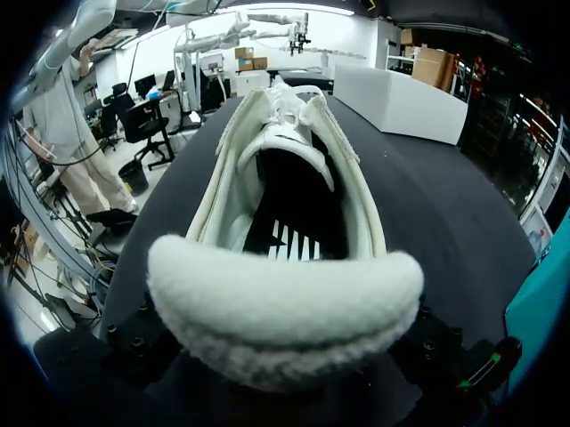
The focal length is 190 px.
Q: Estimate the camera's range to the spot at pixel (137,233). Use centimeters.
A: Close to 15.9 cm.
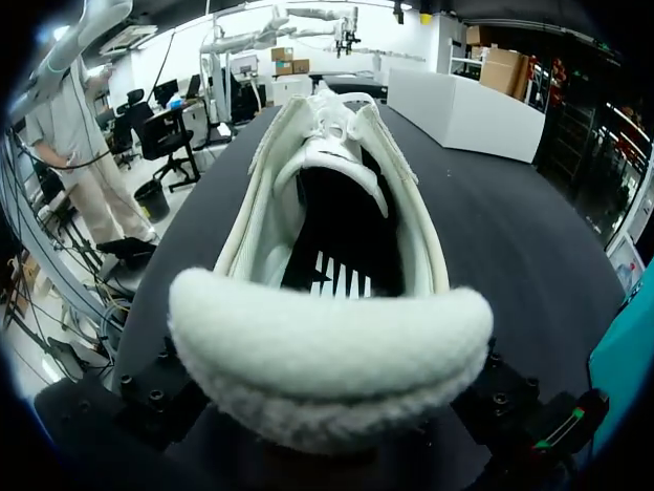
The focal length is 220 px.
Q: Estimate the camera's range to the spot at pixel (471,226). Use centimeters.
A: Close to 19.4 cm.
